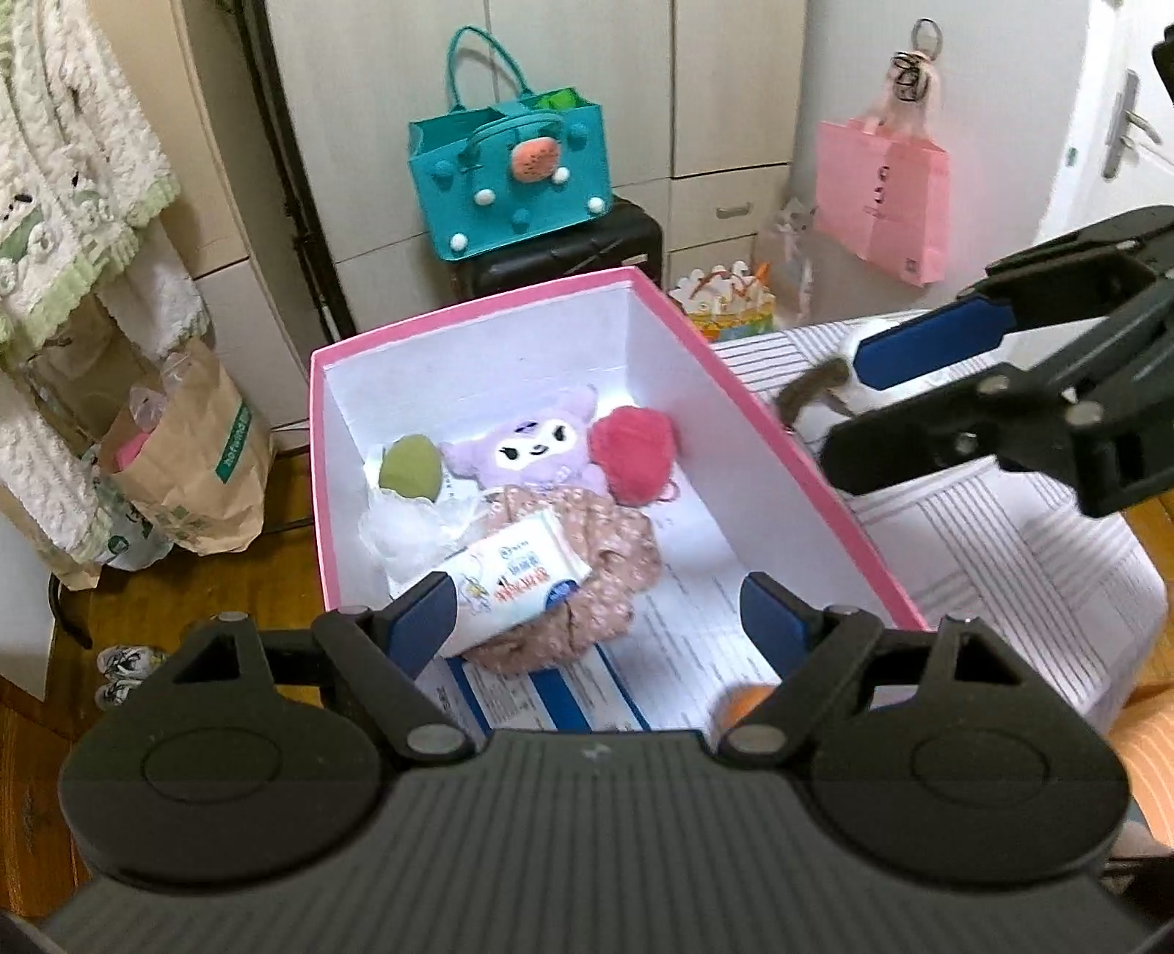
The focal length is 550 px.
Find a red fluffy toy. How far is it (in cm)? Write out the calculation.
Pixel: (633, 445)
Endpoints: (594, 462), (675, 449)
Apparent size = sqrt((675 - 594)^2 + (462 - 449)^2) = 82 px
Actual size: about 5.0 cm
Distance = focal length * actual size / apparent size = 550 * 5.0 / 82 = 33.5 cm
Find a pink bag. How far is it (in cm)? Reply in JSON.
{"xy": [882, 187], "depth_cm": 83.1}
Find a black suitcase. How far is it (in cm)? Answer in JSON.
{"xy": [625, 236], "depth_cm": 86.0}
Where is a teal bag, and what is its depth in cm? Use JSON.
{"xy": [503, 173], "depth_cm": 71.8}
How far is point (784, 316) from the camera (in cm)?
127.7
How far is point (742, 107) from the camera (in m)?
0.972
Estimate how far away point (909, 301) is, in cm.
95.0
